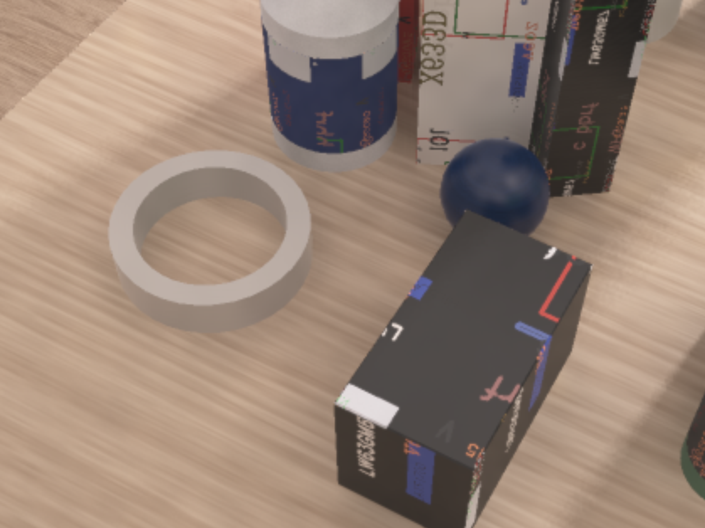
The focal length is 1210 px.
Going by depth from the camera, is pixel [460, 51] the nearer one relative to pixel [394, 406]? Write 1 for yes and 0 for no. 0
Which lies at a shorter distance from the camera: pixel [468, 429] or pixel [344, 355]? It's pixel [468, 429].
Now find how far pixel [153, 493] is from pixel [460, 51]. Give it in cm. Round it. Straight line: 26 cm.
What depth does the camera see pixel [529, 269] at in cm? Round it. Roughly 53 cm.
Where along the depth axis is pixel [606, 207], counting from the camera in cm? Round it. Depth: 65 cm.
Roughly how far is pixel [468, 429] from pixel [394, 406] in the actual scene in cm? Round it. Roughly 3 cm.
